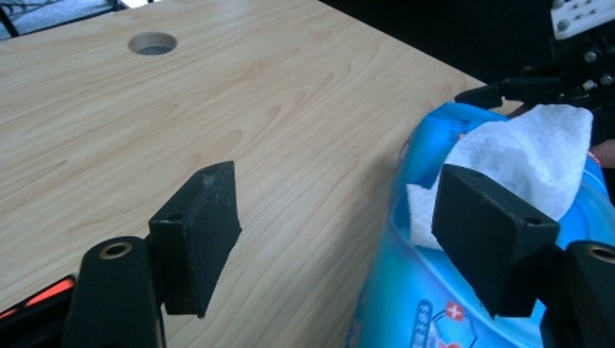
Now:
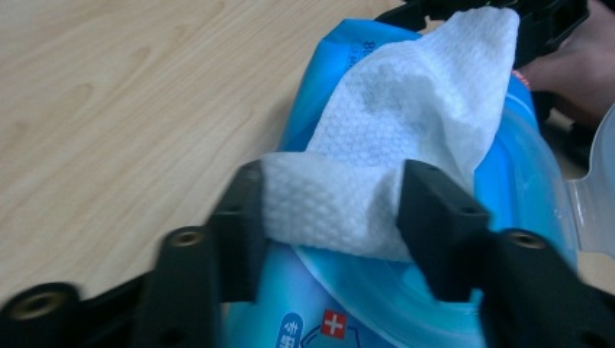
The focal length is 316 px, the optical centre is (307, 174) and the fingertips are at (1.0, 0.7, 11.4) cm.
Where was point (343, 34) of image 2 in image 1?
[444, 112]
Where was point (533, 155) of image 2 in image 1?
[605, 217]
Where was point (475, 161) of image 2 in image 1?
[557, 215]
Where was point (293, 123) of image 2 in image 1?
[409, 174]
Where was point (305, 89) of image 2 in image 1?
[415, 148]
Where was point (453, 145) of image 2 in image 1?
[539, 202]
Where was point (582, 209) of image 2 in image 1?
out of view
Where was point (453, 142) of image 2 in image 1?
[539, 200]
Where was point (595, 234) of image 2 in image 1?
out of view
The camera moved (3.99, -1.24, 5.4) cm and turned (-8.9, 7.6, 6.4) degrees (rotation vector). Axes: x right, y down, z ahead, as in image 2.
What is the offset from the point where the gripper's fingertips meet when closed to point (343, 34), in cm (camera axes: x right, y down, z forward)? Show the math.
In image 1: (444, 112)
Lens distortion: small
Corrected for the turn = (444, 112) rotated by (8.9, -7.6, -6.4) degrees = (391, 50)
Parallax in x = 391 - 343 = 48 px
Pixels from centre = 391 - 307 = 84 px
Depth = (focal length * move right - pixels from centre * move ahead) / parallax = (316 * 3.99 - 84 * 5.4) / 48 = (1260.84 - 453.6) / 48 = 807.24 / 48 = 16.8 cm
Right of the camera = (x - centre x) * depth / focal length = (343 - 307) * 16.8 / 316 = 1.9 cm
Down from the camera = (y - centre y) * depth / focal length = (34 - 174) * 16.8 / 316 = -7.4 cm
From the fingertips = (right, down, depth) - fingertips = (1.9, -7.4, 16.8) - (1.0, 0.7, 11.4) = (0.9, -8.1, 5.4) cm
Between the fingers? no
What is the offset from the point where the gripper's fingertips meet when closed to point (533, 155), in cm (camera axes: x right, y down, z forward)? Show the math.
In image 1: (605, 217)
Lens distortion: small
Corrected for the turn = (605, 217) rotated by (8.9, -7.6, -6.4) degrees = (534, 138)
Parallax in y = 138 - 155 = -17 px
Pixels from centre = 138 - 174 = -36 px
Depth = (focal length * move down - pixels from centre * move ahead) / parallax = (316 * (-1.24) - (-36) * 5.4) / (-17) = (-391.84 - (-194.4)) / (-17) = -197.44 / (-17) = 11.6 cm
Right of the camera = (x - centre x) * depth / focal length = (533 - 307) * 11.6 / 316 = 8.3 cm
Down from the camera = (y - centre y) * depth / focal length = (155 - 174) * 11.6 / 316 = -0.7 cm
From the fingertips = (right, down, depth) - fingertips = (8.3, -0.7, 11.6) - (1.0, 0.7, 11.4) = (7.3, -1.4, 0.2) cm
Between the fingers? no
